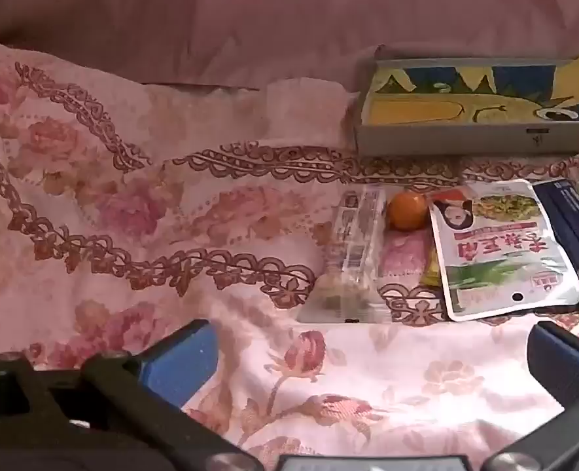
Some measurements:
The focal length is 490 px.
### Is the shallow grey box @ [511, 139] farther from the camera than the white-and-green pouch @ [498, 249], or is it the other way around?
The shallow grey box.

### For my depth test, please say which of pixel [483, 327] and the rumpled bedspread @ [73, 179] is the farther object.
The rumpled bedspread @ [73, 179].

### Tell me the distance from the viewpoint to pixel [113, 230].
About 48.1 centimeters.

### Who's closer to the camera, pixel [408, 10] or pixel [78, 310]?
Pixel [78, 310].

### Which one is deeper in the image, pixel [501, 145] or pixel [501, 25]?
Pixel [501, 25].

